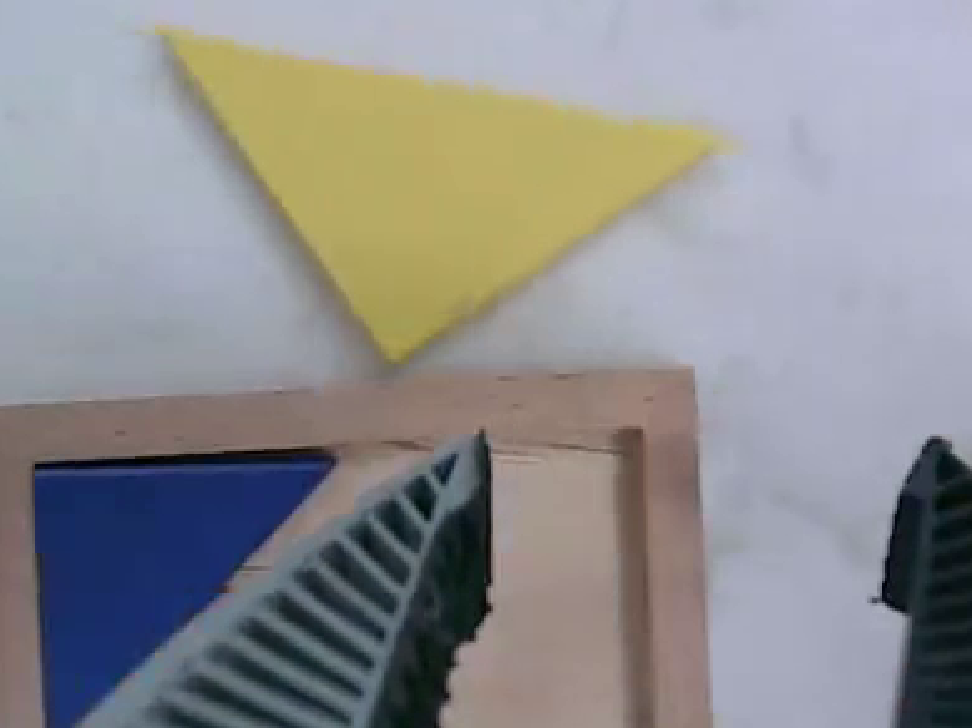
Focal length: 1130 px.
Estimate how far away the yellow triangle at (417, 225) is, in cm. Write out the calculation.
Actual size ≈ 4.5 cm
Endpoints: (393, 360), (444, 85)
Apparent size = √((444 − 393)² + (360 − 85)²) = 280 px
Depth = focal length × actual size ÷ apparent size = 1130 × 4.5 ÷ 280 = 18.2 cm
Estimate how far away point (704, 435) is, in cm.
18.9
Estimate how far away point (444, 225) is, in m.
0.183
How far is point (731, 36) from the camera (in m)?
0.187
